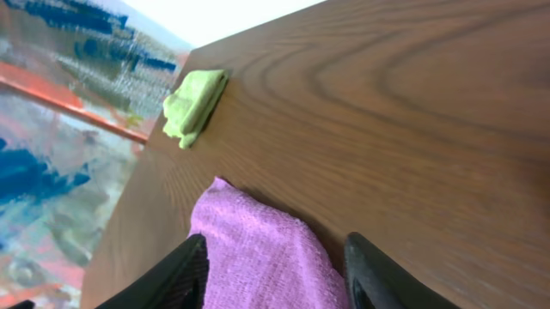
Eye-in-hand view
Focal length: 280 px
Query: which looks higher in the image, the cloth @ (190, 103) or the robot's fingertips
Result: the cloth @ (190, 103)
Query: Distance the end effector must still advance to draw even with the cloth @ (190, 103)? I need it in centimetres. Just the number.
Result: 41.0
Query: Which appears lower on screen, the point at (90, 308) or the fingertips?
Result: the point at (90, 308)
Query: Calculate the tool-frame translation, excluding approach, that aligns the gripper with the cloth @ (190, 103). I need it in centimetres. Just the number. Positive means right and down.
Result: [-14.8, 5.3]
